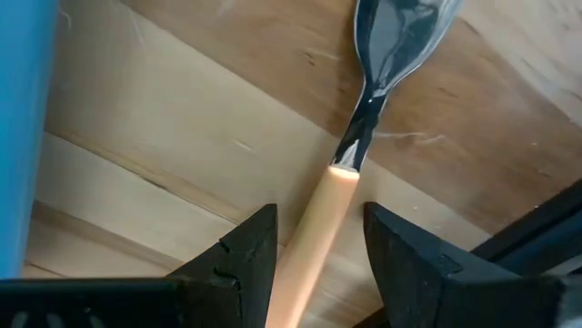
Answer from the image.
The distance between the lens and point [98, 180] is eleven centimetres.
From the look of it, point [436, 185] is eleven centimetres from the camera.
Point [203, 184] lies at roughly eleven centimetres from the camera.
From the camera, point [497, 211] is more distant than point [180, 112] by two centimetres.
The distance from the camera to point [130, 192] is eleven centimetres.
